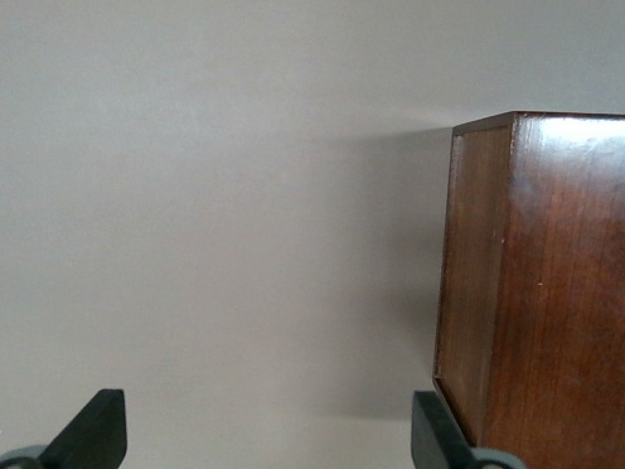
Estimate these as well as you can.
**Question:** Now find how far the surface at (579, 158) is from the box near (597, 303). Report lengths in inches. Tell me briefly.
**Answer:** 5.2 inches or so.

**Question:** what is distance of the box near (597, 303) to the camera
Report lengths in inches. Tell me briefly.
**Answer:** The box near (597, 303) sits about 17.4 inches away.

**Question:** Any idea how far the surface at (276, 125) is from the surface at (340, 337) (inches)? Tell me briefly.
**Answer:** The distance is about 11.8 inches.

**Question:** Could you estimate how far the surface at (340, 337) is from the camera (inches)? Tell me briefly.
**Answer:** Approximately 26.7 inches.

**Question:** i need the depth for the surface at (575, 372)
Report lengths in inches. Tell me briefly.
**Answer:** Somewhere near 17.8 inches.

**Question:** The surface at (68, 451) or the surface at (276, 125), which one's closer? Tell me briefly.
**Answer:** The surface at (68, 451), by the look of it.

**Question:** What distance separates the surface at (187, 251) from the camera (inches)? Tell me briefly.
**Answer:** The depth is 26.3 inches.

